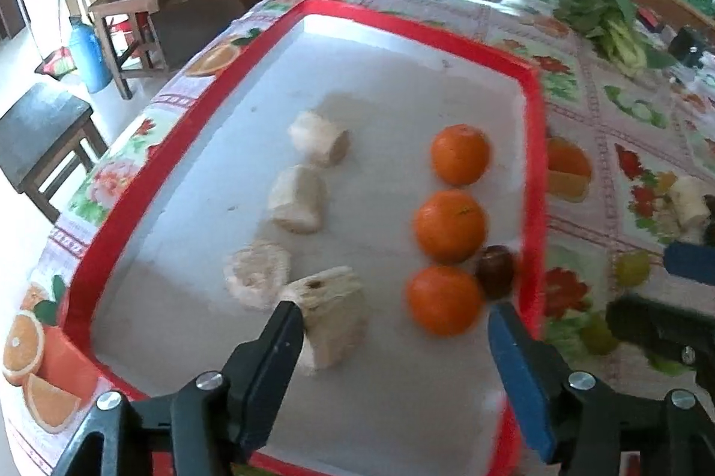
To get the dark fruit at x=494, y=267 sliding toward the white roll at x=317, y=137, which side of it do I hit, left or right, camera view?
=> Right
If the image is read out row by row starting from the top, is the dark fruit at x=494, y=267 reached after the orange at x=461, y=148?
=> Yes
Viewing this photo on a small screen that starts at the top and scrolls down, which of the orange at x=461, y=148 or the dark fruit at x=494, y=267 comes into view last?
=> The dark fruit
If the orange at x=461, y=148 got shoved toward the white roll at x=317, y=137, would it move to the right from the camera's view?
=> No
